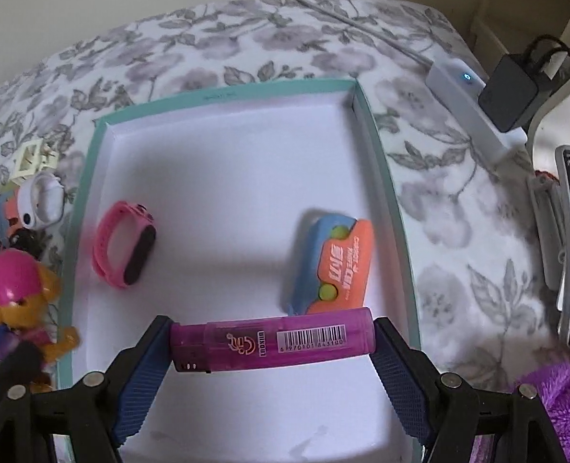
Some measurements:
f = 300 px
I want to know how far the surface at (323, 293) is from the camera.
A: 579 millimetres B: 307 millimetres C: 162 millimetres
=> C
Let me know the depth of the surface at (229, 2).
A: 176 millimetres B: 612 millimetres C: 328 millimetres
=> C
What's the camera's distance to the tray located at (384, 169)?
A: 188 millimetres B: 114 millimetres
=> A
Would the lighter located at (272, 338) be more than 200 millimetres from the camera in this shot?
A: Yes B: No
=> B
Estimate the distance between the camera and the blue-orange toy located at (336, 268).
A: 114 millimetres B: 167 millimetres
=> B
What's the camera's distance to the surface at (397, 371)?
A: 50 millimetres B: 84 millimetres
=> B
